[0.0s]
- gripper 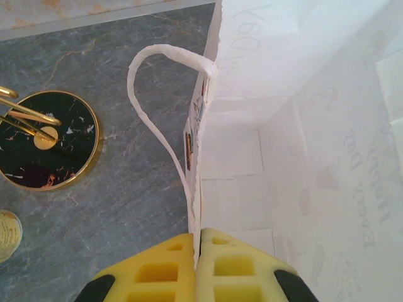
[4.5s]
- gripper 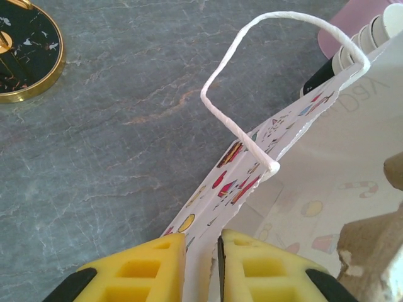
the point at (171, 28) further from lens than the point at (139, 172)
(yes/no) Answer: Yes
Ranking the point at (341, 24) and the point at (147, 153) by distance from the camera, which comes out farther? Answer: The point at (341, 24)
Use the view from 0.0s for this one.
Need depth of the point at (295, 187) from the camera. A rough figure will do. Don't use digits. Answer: Twenty-six centimetres
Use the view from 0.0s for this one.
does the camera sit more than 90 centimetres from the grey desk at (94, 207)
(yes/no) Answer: No
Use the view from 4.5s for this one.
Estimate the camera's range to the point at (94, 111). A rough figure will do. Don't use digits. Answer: Thirty-five centimetres
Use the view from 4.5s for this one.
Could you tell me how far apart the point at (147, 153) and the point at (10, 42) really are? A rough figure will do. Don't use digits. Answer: Twenty-three centimetres
